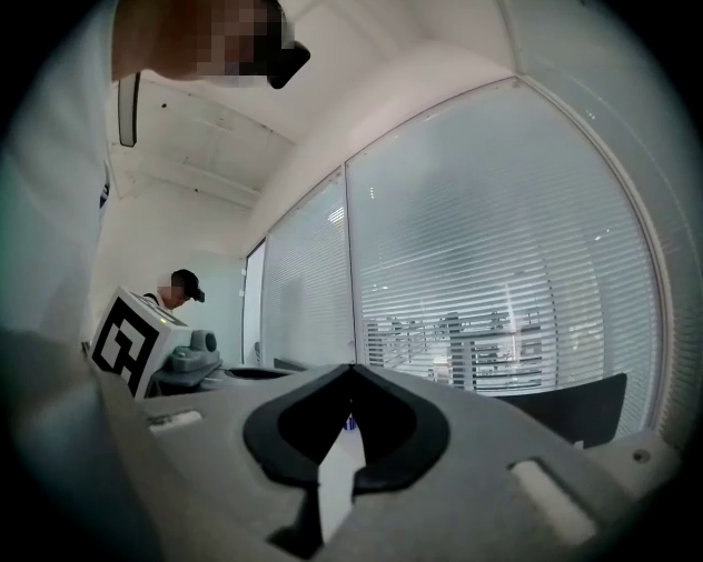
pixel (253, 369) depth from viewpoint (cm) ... 15.3
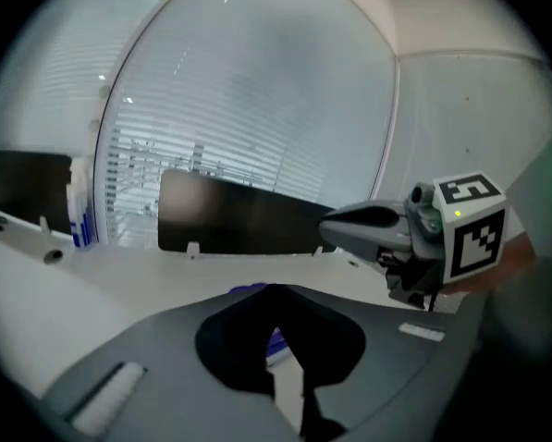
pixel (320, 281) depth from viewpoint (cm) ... 44.6
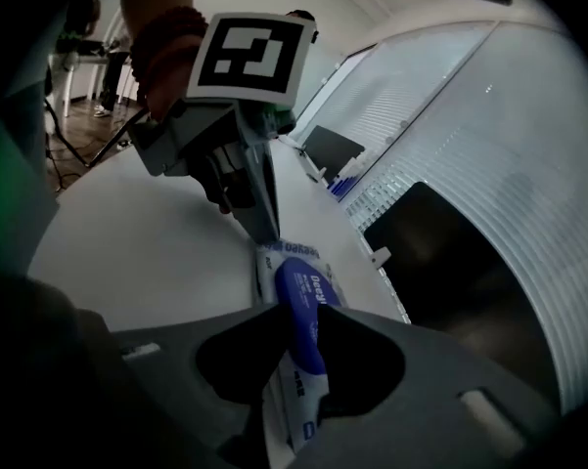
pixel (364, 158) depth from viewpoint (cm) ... 48.6
